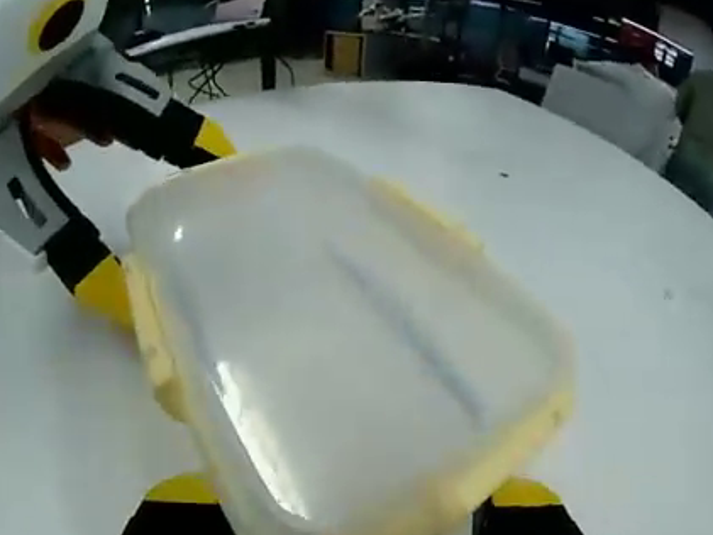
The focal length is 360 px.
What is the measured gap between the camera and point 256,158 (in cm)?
18.1

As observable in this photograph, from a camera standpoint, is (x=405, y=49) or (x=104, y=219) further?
(x=405, y=49)

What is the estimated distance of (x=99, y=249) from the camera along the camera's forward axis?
0.400ft

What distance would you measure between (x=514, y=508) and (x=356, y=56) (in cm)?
533.2

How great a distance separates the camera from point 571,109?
1015 millimetres

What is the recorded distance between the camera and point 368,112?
53.0 cm

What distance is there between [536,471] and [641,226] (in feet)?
1.274

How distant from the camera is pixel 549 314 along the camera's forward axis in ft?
0.658

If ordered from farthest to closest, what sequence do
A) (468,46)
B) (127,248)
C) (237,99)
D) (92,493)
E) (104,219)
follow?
(468,46) → (237,99) → (104,219) → (127,248) → (92,493)

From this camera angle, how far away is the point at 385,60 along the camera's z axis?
14.735ft

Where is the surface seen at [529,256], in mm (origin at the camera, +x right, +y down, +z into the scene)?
(134, -12, 256)

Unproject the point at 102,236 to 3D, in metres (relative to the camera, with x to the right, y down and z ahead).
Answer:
(-0.214, -0.035, 0.248)

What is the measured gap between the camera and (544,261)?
25.4 centimetres

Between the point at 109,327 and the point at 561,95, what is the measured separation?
54.77 inches

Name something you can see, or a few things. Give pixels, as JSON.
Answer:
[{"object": "container", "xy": [349, 339]}]

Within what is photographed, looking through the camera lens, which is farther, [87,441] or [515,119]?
[515,119]

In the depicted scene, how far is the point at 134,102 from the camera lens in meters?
0.140

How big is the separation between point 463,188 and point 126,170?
1.240ft
